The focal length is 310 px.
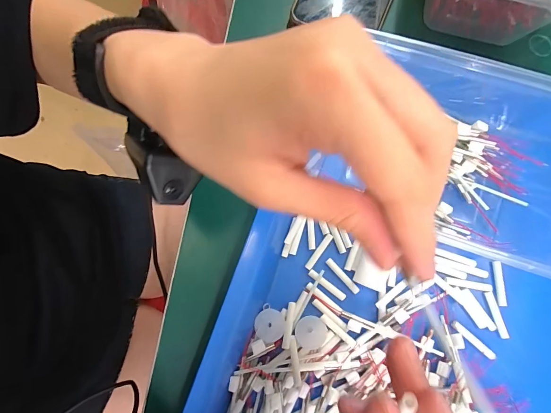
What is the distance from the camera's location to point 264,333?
214 mm

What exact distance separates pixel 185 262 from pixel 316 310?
10.5 cm

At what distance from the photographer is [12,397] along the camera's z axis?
253 millimetres

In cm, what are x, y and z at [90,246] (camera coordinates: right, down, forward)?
(-23.7, 5.2, 40.2)

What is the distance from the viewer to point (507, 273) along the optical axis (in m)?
0.259

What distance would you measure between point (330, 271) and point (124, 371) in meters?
0.350

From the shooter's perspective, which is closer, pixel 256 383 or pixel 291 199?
pixel 291 199

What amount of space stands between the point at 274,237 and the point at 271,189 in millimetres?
120

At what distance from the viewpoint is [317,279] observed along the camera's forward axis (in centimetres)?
22.4

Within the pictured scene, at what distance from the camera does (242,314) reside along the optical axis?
8.62 inches

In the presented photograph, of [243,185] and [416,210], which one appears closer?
[416,210]

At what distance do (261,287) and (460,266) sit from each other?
0.142 m

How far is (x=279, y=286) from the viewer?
0.749ft

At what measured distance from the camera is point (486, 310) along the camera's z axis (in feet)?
0.707

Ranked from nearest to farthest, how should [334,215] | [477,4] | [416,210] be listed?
[416,210] < [334,215] < [477,4]

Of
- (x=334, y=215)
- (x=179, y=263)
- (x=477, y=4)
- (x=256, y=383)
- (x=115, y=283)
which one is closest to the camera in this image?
(x=334, y=215)

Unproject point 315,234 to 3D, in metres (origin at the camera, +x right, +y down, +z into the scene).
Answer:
(0.030, 0.021, 0.232)

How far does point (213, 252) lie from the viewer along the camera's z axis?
0.247 meters

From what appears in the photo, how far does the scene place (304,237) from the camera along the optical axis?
0.234m

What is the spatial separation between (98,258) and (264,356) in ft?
0.991

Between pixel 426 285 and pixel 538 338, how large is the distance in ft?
0.327

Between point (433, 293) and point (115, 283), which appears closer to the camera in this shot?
point (433, 293)

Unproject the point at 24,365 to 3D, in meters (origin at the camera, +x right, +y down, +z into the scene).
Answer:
(-0.212, 0.134, 0.265)
